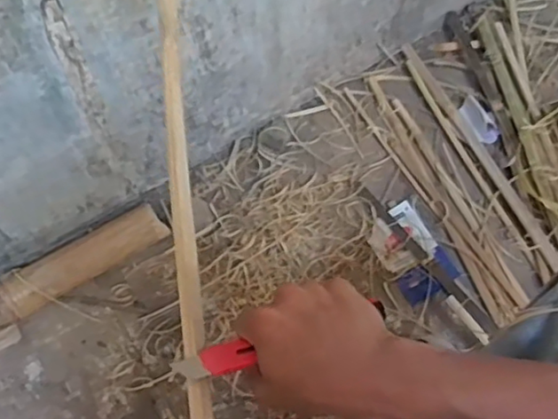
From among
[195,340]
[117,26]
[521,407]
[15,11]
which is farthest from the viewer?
[117,26]

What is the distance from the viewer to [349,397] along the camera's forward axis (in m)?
0.39

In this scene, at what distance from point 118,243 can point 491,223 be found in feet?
1.89

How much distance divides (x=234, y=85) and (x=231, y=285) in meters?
0.30

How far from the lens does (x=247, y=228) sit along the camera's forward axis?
0.95m

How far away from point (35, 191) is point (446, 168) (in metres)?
0.63

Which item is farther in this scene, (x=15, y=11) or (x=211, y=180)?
(x=211, y=180)

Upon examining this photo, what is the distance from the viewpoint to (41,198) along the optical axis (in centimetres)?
88.6

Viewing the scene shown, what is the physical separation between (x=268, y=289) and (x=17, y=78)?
0.42m

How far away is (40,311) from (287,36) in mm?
548

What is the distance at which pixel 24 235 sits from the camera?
92.1 centimetres

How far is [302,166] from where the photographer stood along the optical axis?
1013mm

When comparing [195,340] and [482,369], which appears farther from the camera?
[195,340]

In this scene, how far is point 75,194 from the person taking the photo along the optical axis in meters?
0.92

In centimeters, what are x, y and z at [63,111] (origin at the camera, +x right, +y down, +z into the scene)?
(-26.9, -12.1, 79.1)

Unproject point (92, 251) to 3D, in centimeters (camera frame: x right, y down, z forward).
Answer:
(-27.6, 6.4, 92.0)

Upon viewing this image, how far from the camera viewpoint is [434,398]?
0.38 m

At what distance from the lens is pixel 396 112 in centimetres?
105.7

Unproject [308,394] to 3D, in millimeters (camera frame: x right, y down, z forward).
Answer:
(19, 123, 397)

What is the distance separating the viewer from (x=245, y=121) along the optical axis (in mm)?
1022

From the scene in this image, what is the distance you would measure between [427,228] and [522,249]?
14.7cm

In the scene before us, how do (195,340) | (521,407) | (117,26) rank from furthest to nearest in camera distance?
1. (117,26)
2. (195,340)
3. (521,407)

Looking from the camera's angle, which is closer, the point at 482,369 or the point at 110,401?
the point at 482,369
